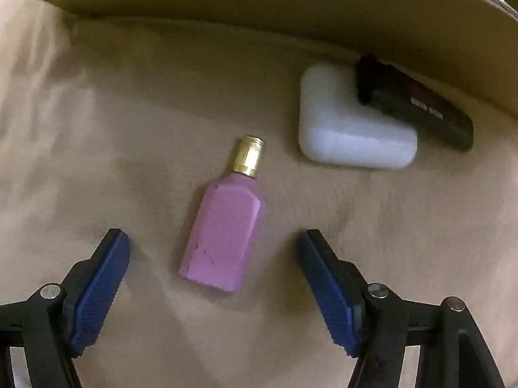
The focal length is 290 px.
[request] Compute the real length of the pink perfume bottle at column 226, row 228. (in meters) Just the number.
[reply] 0.060
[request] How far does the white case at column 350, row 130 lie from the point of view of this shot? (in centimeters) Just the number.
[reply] 9.7
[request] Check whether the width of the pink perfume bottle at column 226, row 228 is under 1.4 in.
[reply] yes
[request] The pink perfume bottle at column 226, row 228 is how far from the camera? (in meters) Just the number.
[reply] 0.104
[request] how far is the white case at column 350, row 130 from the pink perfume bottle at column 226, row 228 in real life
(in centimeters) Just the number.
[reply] 5.8
